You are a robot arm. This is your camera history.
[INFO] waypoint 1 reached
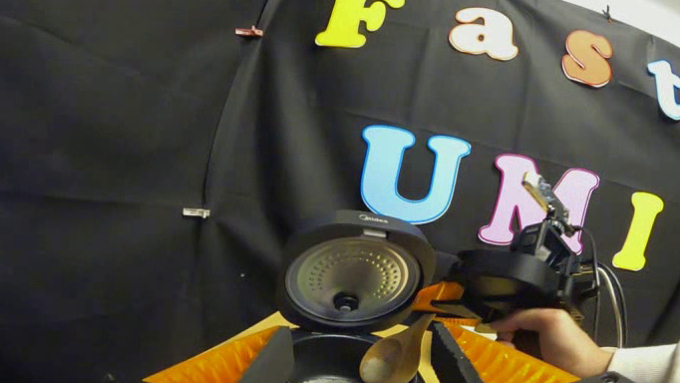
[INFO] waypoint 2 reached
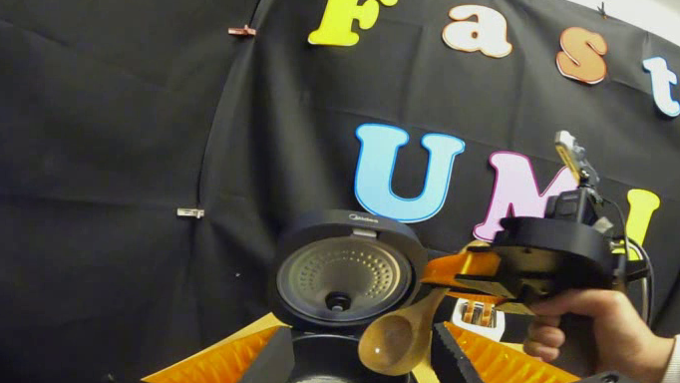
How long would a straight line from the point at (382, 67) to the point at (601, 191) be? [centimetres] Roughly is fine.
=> 86 centimetres
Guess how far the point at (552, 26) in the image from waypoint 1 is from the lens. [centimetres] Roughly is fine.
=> 83 centimetres
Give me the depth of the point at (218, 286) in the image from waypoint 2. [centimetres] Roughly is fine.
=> 107 centimetres
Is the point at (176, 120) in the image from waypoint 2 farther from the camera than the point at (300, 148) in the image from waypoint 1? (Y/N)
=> N
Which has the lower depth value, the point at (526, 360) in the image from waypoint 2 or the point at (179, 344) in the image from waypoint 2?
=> the point at (526, 360) in the image from waypoint 2
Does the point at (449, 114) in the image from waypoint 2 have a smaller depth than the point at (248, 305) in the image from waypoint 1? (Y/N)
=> Y
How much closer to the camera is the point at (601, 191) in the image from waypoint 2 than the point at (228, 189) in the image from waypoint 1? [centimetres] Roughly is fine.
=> 31 centimetres
